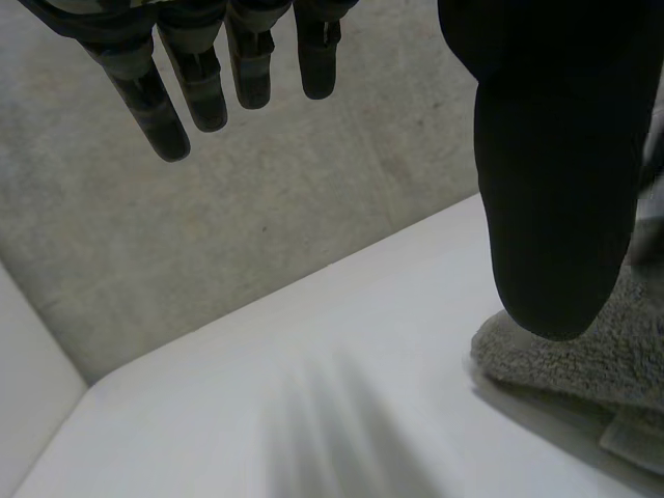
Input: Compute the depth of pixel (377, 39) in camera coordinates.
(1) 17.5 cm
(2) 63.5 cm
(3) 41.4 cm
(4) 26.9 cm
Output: 2
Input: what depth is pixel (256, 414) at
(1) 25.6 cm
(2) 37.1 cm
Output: 2
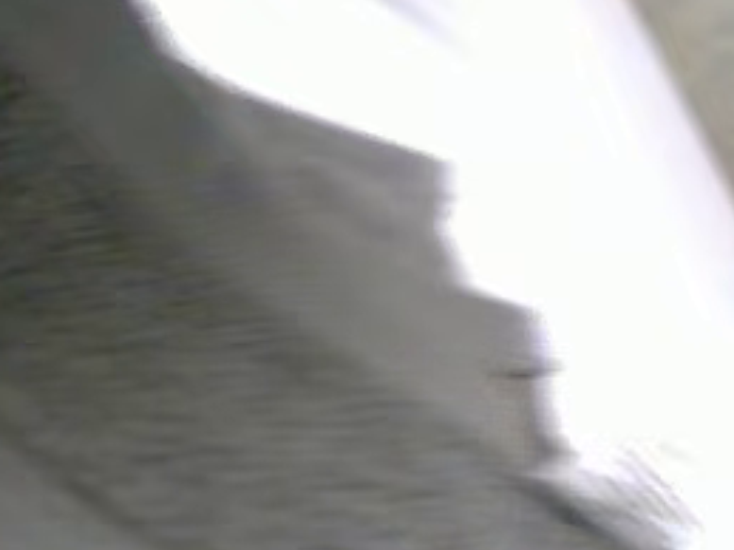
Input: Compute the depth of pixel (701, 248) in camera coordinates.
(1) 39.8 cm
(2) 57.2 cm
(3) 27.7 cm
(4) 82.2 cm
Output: 2
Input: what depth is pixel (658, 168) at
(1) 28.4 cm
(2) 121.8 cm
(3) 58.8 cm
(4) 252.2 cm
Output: 3
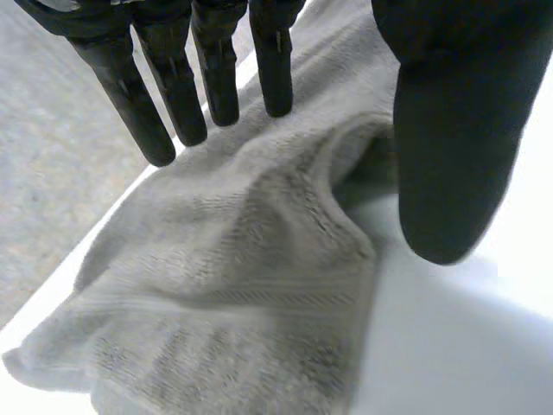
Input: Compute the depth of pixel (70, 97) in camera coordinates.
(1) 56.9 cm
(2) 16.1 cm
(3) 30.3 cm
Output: 1
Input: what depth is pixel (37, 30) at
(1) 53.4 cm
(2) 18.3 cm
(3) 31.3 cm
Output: 1
